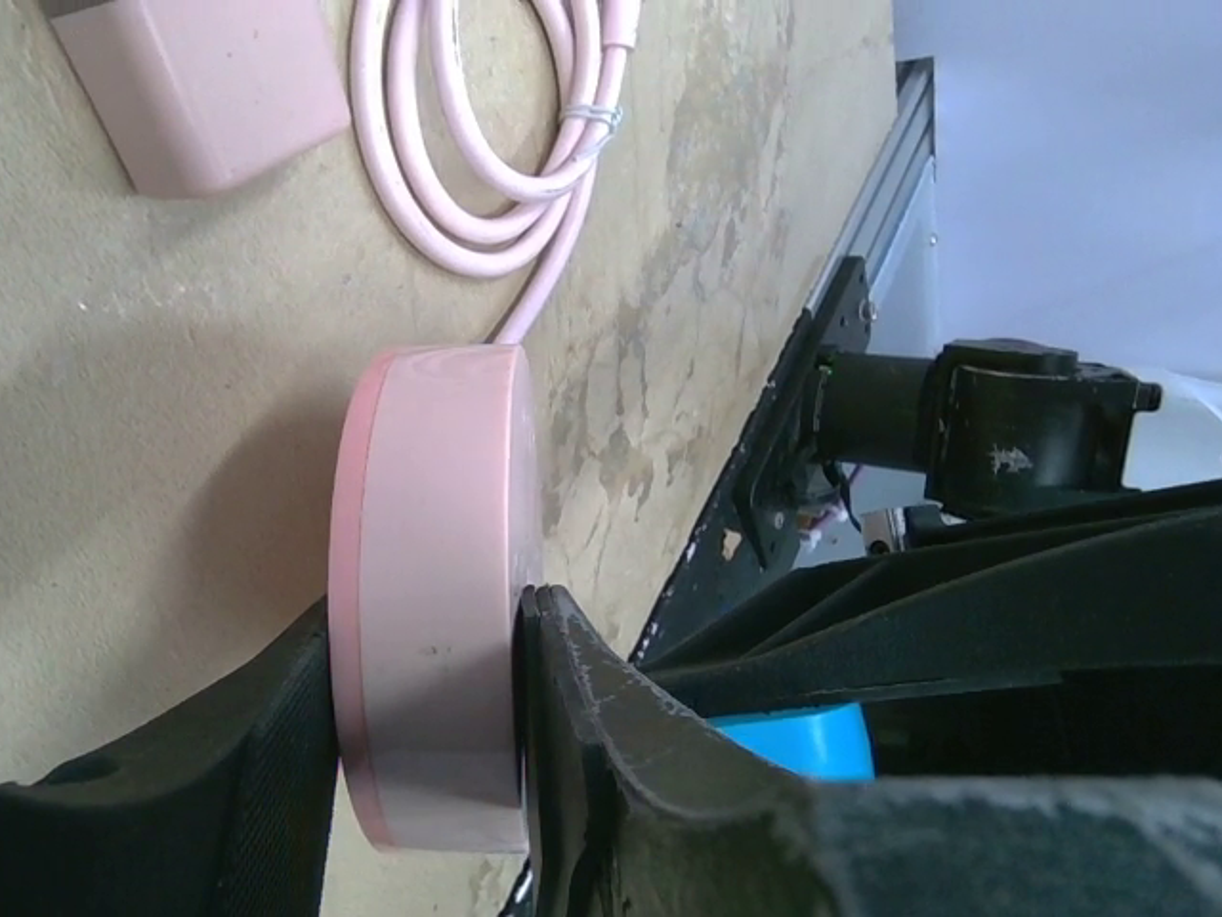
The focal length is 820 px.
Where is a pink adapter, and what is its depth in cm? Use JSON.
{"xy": [434, 497], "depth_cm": 12.3}
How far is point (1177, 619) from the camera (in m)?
0.116
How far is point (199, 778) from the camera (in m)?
0.069
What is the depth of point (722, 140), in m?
0.348
